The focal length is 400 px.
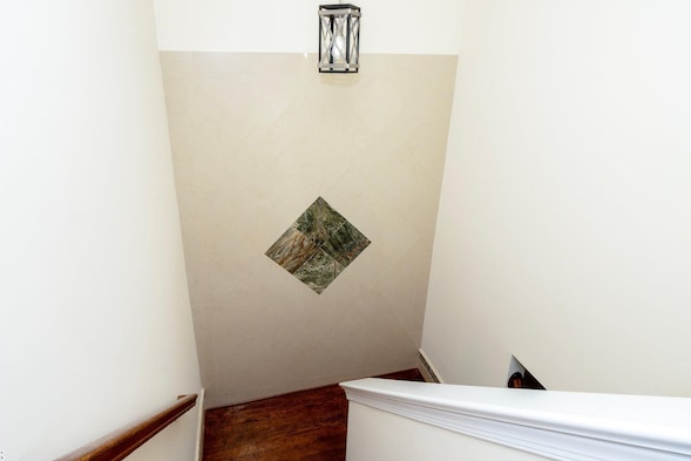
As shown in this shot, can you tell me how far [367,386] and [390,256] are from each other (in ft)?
3.97

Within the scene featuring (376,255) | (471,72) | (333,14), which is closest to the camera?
(333,14)

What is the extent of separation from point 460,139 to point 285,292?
1.50 meters

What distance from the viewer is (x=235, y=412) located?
9.66ft

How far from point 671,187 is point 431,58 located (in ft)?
4.88

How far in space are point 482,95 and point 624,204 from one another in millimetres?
1033

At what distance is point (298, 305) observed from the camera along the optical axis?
9.23ft

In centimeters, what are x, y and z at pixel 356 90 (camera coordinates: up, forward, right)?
(80, 233, 6)

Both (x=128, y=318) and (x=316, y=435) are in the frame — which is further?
(x=316, y=435)

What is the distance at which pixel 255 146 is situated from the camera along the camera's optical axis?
2.31 m

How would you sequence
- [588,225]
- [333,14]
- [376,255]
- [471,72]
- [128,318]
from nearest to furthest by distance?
[128,318] → [588,225] → [333,14] → [471,72] → [376,255]

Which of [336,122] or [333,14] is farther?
[336,122]

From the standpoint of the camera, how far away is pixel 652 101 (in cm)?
131

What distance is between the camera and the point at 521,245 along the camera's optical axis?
199cm

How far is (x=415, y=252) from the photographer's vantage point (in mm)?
2895

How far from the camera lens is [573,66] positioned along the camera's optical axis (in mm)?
1598

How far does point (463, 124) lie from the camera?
2412 millimetres

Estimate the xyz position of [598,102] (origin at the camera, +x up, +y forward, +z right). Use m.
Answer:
(0.47, 1.50, 0.94)

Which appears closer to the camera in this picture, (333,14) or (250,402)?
(333,14)

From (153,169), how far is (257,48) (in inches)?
33.9

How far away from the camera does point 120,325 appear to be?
3.88 feet

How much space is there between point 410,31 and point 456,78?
0.40 m

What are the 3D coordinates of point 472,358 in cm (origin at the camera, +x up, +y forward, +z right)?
(-81, 257, 80)
